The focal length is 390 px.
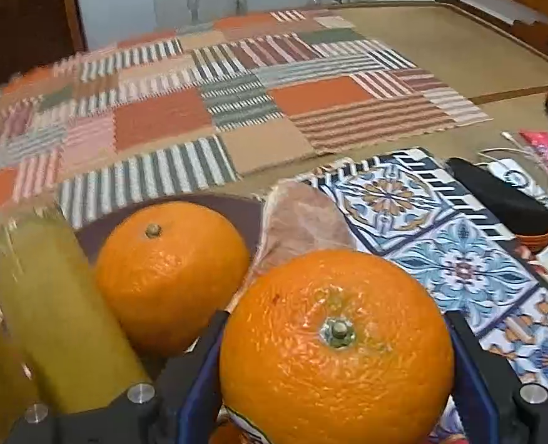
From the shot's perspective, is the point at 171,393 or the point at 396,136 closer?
the point at 171,393

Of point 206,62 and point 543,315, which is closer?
point 543,315

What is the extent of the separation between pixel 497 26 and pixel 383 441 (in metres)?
1.53

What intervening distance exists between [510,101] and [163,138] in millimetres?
728

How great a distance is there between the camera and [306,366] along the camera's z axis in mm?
78

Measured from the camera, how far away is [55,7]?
186.2cm

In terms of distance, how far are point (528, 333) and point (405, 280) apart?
0.12 m

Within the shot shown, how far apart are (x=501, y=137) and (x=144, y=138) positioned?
0.65 m

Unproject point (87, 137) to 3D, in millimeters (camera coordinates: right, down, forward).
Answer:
(-364, -159, 667)

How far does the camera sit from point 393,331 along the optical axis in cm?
8.1

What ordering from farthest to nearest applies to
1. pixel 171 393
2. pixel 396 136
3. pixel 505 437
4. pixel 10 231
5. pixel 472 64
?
pixel 472 64 > pixel 396 136 > pixel 10 231 > pixel 171 393 > pixel 505 437

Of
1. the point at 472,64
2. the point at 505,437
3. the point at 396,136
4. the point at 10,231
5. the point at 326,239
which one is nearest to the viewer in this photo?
the point at 505,437

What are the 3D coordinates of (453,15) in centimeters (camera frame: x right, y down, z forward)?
(64.7, -78.9, 118.4)

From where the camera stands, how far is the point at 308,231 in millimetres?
154

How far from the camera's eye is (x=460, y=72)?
0.81 metres

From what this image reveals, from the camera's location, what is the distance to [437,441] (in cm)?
13.2

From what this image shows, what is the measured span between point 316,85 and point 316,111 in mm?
108

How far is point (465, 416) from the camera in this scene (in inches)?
3.00

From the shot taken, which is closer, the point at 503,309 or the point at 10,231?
the point at 10,231

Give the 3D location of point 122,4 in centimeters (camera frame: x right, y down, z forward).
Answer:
(-80.5, -106.7, 159.7)

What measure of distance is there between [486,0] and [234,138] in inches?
48.22

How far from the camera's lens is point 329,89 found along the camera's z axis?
0.73m

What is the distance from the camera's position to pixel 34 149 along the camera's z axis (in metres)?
0.66
